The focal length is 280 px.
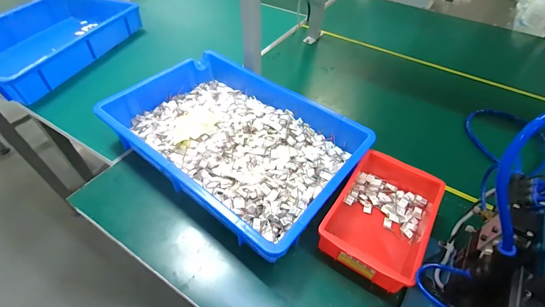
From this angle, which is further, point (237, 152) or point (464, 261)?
point (237, 152)

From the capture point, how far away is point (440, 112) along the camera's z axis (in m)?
0.746

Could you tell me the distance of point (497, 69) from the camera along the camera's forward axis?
3.544 ft

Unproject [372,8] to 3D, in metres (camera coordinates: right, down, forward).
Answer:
(0.401, -0.582, 1.141)

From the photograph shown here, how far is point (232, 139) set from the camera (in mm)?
545

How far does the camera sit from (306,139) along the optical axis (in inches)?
22.03

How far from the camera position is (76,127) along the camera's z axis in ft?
2.497

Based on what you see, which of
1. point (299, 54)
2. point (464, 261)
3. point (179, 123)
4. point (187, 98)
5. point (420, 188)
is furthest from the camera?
point (299, 54)

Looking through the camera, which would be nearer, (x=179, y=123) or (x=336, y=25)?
(x=179, y=123)

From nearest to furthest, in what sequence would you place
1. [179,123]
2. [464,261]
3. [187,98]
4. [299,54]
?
[464,261] < [179,123] < [187,98] < [299,54]

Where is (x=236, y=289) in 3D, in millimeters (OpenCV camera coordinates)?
(-53, 198, 415)

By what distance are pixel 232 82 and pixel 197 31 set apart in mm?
571

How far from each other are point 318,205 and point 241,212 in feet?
0.387

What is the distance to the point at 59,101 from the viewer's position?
2.269 feet

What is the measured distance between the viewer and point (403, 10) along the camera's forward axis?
43.58 inches

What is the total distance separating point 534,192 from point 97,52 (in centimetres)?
91.6

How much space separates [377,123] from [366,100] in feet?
0.249

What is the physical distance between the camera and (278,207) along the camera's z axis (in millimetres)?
444

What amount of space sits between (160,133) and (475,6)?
4.179ft

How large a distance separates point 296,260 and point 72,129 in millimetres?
693

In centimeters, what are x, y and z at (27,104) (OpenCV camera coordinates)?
(-53.0, -10.5, 61.4)

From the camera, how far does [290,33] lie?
900mm

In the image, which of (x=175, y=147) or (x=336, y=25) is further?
(x=336, y=25)
